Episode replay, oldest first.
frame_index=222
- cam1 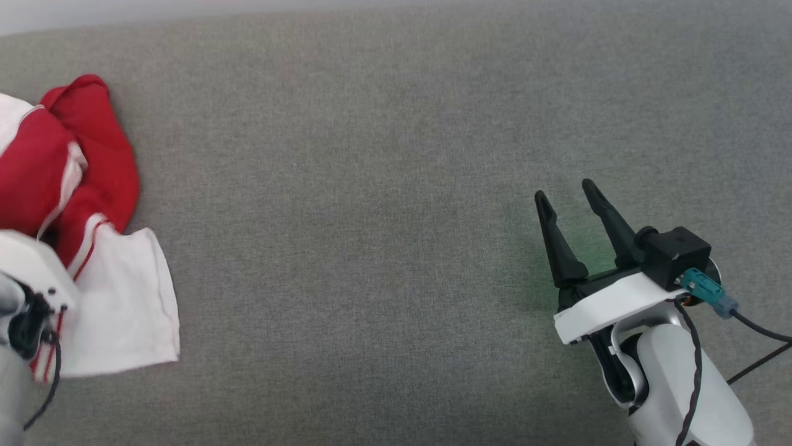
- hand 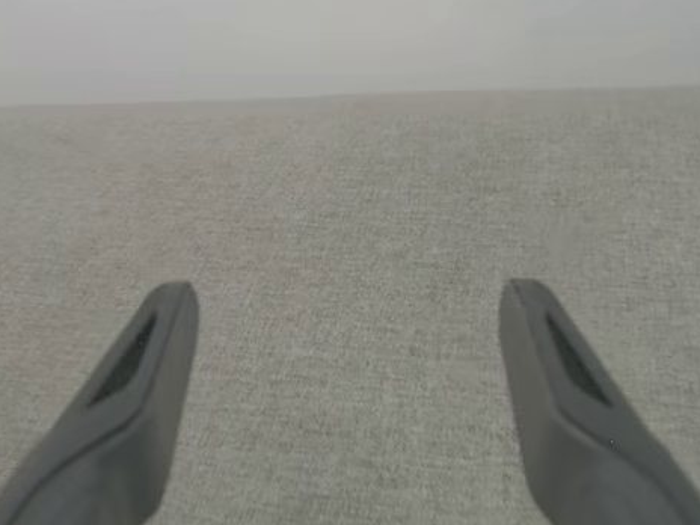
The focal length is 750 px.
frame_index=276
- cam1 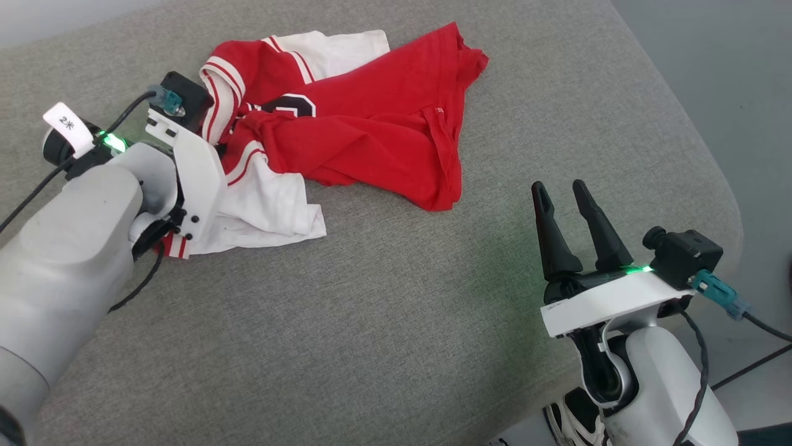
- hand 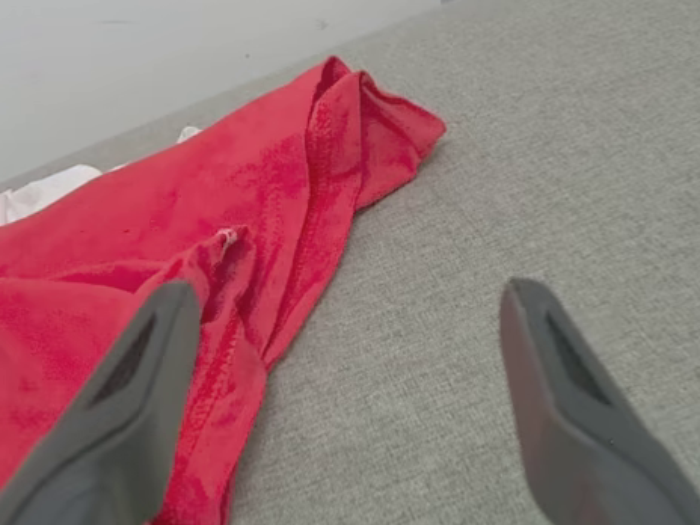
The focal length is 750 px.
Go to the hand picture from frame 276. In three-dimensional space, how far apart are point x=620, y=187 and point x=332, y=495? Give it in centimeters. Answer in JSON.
{"value_cm": 14.5}
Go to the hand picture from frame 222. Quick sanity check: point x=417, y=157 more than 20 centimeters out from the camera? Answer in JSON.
{"value": true}
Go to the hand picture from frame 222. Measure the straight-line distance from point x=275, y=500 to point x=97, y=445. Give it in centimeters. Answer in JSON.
{"value_cm": 10.9}
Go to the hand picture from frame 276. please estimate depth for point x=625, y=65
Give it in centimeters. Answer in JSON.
{"value_cm": 32.6}
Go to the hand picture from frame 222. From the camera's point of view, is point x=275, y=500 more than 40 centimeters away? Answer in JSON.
{"value": false}
